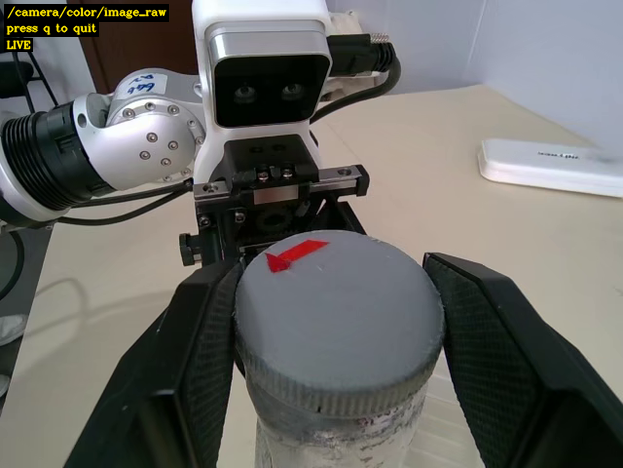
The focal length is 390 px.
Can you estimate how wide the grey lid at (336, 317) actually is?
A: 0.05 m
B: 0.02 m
A
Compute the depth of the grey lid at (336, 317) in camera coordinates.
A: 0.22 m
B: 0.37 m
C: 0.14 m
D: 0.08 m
D
